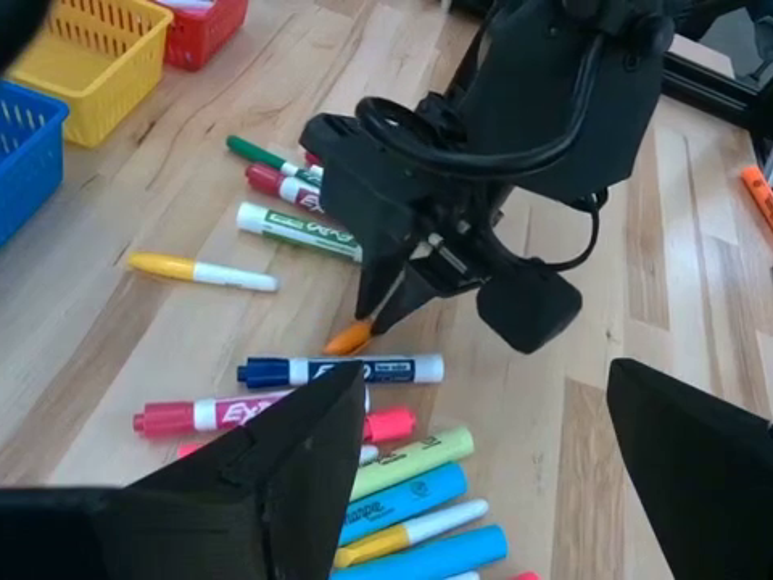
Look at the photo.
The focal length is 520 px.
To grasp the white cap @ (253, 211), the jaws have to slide left.
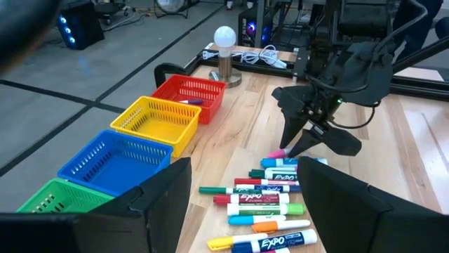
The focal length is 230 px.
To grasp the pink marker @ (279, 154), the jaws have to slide right.
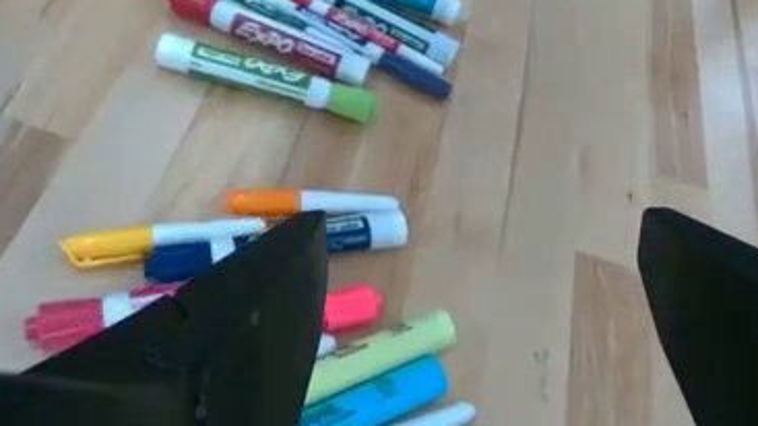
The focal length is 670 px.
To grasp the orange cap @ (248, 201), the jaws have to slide left.
